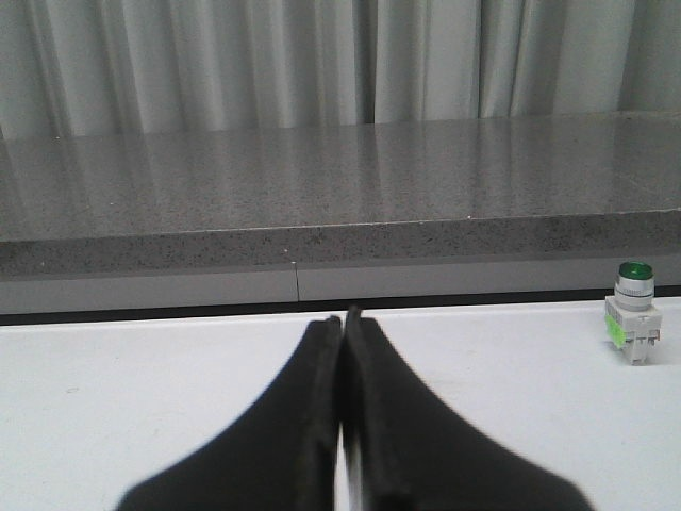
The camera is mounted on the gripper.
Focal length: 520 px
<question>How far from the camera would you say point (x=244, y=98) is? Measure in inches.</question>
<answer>Around 43.5 inches.</answer>
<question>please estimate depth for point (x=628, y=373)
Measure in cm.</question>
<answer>42.2 centimeters or so.</answer>
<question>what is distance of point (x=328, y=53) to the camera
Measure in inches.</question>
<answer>Approximately 42.1 inches.</answer>
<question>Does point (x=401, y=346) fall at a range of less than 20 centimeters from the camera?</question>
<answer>no</answer>
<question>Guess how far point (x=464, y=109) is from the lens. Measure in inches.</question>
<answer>It's about 42.5 inches away.</answer>
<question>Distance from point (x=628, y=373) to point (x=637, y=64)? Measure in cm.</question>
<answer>Just about 90.7 centimeters.</answer>
